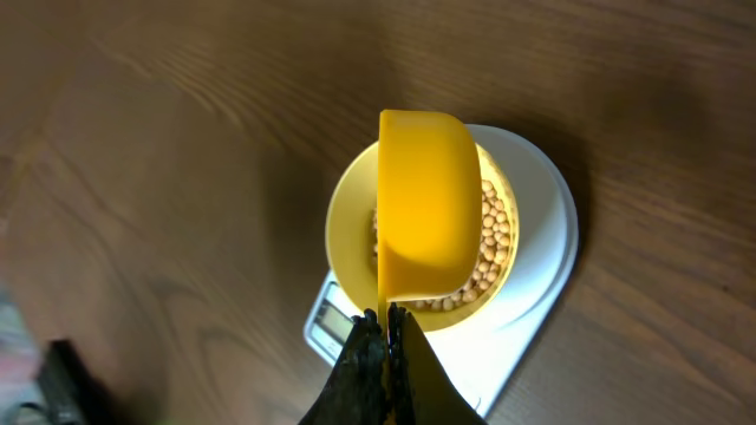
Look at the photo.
Prompt: How long does the scoop measure from end to end? Report lengths in centimeters. Roughly is fine. Number only.
Response: 5

Prompt: What's the actual width across the scoop? Report lengths in centimeters. Roughly is fine. Number only.
Response: 3

Prompt: Work out how far the scoop is from the camera's viewpoint. Report lengths in centimeters. Roughly is fine. Number only.
Response: 11

Prompt: How much is the distance from the scoop at x=429, y=167 to the small pale-yellow bowl at x=350, y=240? Report lengths in centimeters. Roughly is fine. Number only.
Response: 15

Prompt: camera to the small pale-yellow bowl distance pls
Report lengths in centimeters. Roughly is fine. Number only.
Response: 25

